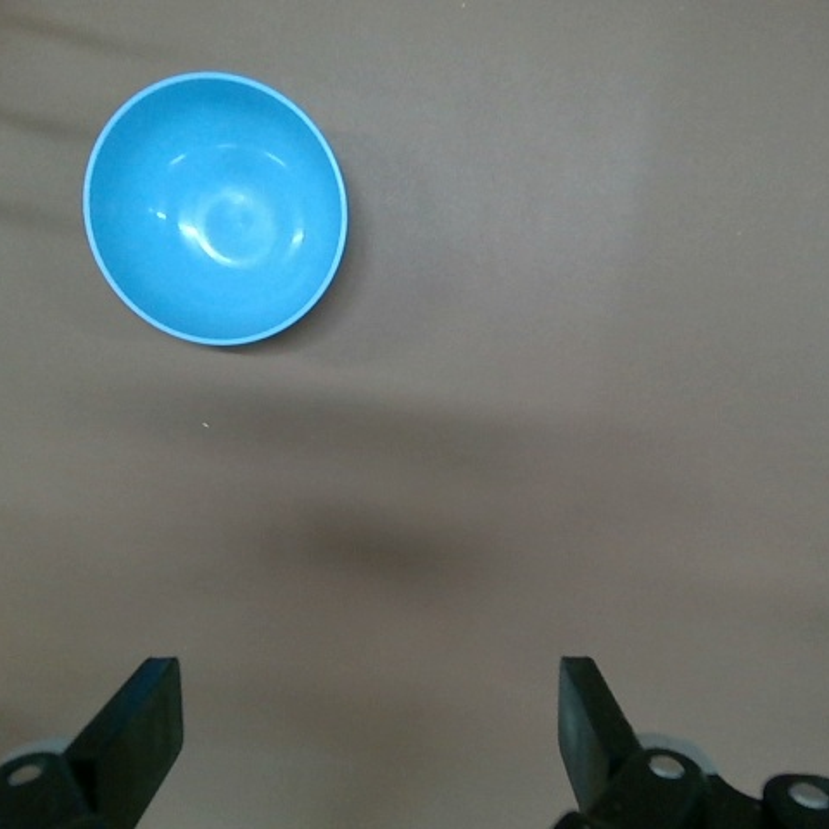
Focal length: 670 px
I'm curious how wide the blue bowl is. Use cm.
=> 13.3 cm
